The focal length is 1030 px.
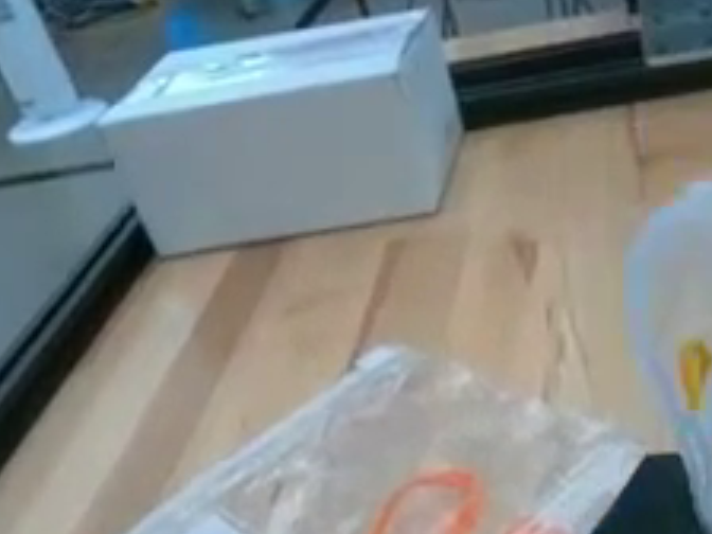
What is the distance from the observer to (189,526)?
1.267 feet

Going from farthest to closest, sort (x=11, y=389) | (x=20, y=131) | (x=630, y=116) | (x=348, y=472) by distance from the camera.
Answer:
(x=20, y=131) → (x=630, y=116) → (x=11, y=389) → (x=348, y=472)

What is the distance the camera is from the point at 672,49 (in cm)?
59.7

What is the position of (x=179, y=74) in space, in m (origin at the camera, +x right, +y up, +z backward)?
(-0.088, 0.101, -0.590)

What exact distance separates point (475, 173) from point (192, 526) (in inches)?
10.51

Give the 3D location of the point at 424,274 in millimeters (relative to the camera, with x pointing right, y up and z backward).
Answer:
(34, -4, -494)

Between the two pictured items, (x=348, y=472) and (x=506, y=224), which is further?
(x=506, y=224)

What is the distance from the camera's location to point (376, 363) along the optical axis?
437mm

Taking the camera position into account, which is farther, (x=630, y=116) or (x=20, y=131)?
(x=20, y=131)

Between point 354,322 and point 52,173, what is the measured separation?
2773 millimetres

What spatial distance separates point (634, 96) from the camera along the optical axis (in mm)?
594

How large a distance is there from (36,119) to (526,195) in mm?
3091

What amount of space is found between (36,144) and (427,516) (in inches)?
125.56

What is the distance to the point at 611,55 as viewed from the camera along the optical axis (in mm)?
627

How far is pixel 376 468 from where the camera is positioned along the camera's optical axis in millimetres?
378

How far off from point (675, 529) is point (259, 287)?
45.6 centimetres

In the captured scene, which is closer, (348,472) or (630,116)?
(348,472)

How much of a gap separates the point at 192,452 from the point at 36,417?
93mm

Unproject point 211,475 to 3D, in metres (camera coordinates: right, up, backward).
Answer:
(-0.052, -0.079, -0.407)

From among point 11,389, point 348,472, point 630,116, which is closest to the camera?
point 348,472

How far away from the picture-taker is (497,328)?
43.4cm

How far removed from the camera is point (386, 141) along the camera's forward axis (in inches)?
20.79

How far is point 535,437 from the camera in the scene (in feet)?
1.19
